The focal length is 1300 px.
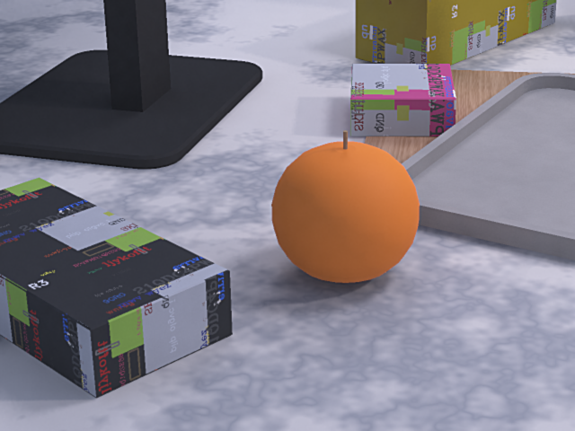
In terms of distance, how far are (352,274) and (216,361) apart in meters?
0.10

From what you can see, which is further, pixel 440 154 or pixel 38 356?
pixel 440 154

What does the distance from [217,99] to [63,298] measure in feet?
1.23

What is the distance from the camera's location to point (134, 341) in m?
0.63

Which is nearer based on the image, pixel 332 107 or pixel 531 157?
pixel 531 157

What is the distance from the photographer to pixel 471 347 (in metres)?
0.67

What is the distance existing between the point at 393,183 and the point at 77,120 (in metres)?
0.33

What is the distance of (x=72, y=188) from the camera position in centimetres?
86.4

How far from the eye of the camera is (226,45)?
45.17 inches

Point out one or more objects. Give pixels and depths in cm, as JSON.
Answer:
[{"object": "box", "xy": [101, 290], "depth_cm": 64.7}]

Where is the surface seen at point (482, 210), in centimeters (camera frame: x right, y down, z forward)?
(12.1, -0.3, 80.9)

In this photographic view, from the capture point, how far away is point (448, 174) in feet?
2.83

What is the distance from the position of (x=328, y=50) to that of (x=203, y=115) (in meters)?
0.21

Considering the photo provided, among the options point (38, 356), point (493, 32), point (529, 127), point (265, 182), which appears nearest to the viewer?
point (38, 356)

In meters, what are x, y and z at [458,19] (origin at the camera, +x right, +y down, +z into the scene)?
(0.140, -0.161, 1.070)

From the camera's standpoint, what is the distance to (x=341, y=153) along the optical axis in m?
0.71

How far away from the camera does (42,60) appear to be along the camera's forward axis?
1.12 metres

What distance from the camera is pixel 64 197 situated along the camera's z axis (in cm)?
75.2
